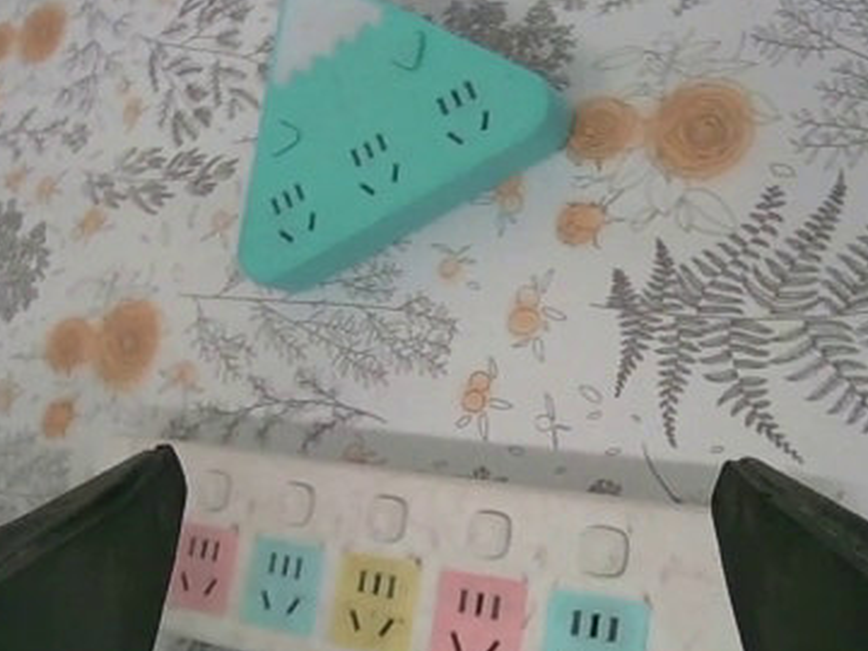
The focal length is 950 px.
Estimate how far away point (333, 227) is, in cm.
39.1
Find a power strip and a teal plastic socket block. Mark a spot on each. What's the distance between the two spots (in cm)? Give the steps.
Power strip: at (550, 611), depth ~ 31.4 cm
Teal plastic socket block: at (394, 119), depth ~ 38.1 cm
Offset in the image plane ~ 18.8 cm
Depth offset = 38.1 - 31.4 = 6.7 cm
Straight-line distance = sqrt(offset in the image plane**2 + depth offset**2) = sqrt(18.8**2 + 6.7**2) = 20.0 cm
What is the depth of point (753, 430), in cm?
32.7
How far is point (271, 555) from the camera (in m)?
0.369
